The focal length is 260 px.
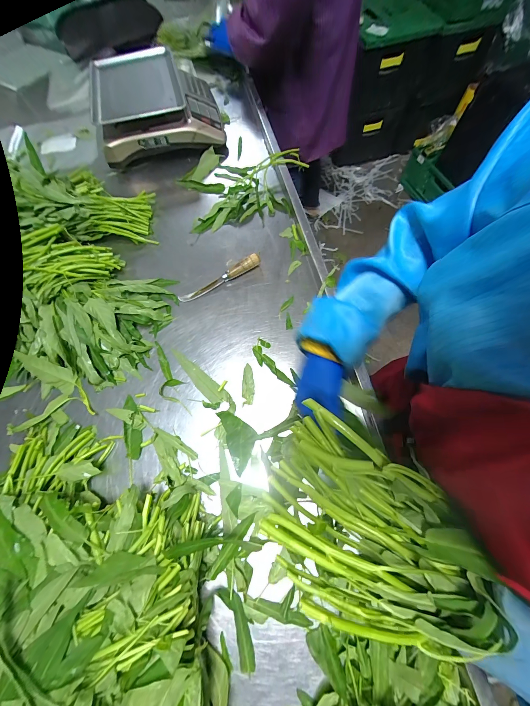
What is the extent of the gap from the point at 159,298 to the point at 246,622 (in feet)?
1.946

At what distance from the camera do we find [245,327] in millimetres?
556

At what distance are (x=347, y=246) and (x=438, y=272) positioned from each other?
1476 millimetres

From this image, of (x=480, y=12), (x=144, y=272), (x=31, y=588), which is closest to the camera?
(x=31, y=588)

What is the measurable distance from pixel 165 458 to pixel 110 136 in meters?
0.797

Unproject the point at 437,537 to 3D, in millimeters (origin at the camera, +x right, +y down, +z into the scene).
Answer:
(143, 153, 215)

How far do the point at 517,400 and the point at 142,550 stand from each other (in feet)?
1.469

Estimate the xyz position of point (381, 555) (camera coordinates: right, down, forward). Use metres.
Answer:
(0.107, 0.186, 0.239)

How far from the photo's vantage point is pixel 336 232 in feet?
5.241

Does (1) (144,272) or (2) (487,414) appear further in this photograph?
(1) (144,272)

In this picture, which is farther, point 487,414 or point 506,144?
point 506,144

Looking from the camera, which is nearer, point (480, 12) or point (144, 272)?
point (144, 272)

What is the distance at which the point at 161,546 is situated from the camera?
1.202ft

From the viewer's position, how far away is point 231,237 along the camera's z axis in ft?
2.117

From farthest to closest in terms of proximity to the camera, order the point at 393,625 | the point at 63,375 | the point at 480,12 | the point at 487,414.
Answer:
the point at 480,12, the point at 63,375, the point at 393,625, the point at 487,414

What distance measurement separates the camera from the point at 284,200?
0.658 m

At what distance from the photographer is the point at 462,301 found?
0.194 meters

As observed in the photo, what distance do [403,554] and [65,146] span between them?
120.1cm

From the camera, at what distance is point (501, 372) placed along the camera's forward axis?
0.167 m

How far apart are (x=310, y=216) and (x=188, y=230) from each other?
1206 millimetres

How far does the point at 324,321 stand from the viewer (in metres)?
0.322

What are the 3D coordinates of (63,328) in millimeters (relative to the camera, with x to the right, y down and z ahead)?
(-409, -49, 529)

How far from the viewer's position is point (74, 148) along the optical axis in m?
0.778
